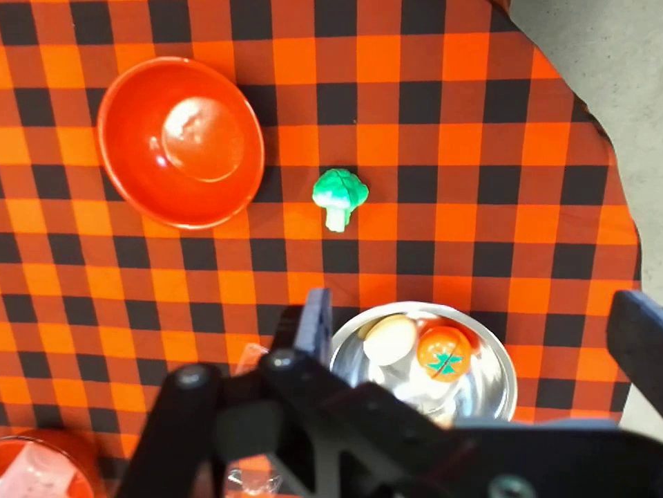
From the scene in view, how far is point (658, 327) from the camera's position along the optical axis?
0.128 m

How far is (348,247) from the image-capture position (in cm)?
54.9

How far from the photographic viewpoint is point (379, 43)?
18.72 inches

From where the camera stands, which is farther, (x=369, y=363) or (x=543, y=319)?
(x=369, y=363)

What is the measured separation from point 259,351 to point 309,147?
249 mm

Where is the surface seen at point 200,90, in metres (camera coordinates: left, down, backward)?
(0.129, -0.157, -0.515)

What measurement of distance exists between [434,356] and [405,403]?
447mm

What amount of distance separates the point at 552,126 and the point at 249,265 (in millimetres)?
349

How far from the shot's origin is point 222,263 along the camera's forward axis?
586mm

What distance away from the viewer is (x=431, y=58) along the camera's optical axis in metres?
0.470

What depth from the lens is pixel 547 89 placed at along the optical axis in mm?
457

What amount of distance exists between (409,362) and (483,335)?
0.409 feet

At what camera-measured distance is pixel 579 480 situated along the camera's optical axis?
0.267ft

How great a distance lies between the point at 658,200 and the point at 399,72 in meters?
0.992

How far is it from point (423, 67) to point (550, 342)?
0.320 m

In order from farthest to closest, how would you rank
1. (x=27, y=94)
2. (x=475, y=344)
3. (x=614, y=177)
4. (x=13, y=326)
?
(x=13, y=326)
(x=27, y=94)
(x=475, y=344)
(x=614, y=177)

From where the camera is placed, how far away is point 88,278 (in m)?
0.628

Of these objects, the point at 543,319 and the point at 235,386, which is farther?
the point at 543,319

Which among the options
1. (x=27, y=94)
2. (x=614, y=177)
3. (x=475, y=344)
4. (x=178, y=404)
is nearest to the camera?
(x=178, y=404)

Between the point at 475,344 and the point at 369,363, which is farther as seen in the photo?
the point at 369,363

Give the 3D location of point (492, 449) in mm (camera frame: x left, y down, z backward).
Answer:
(-28, 35, -86)

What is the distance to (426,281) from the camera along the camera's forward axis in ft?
1.785

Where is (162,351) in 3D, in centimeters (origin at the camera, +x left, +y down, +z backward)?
(20.7, 12.6, -64.4)
